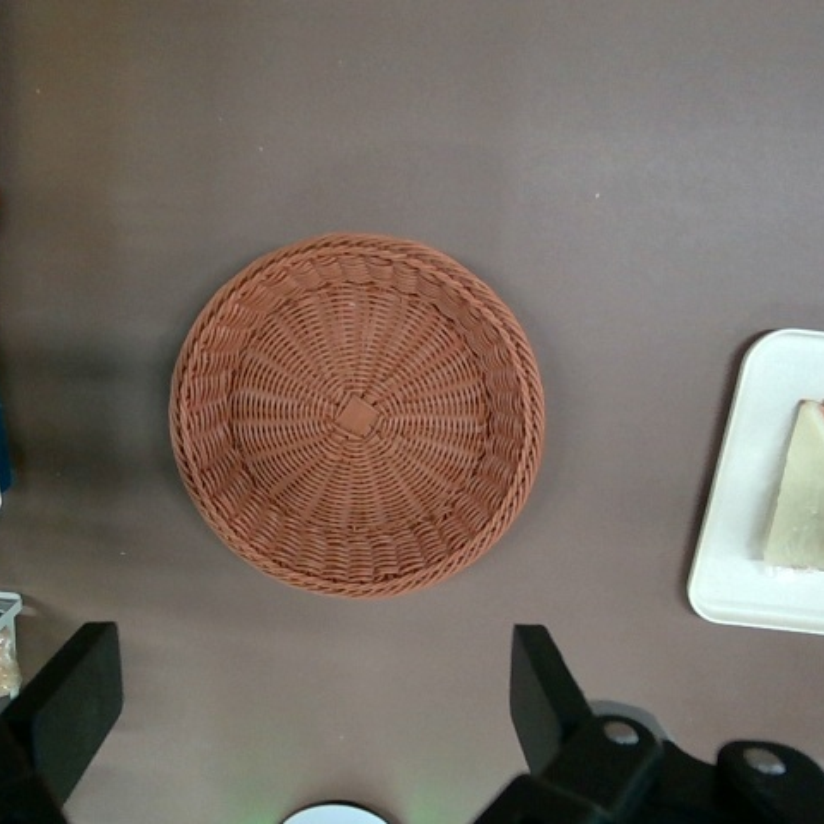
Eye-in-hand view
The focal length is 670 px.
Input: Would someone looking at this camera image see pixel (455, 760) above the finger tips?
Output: No
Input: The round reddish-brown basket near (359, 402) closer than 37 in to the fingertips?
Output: Yes
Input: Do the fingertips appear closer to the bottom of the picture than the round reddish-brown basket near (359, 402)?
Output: Yes
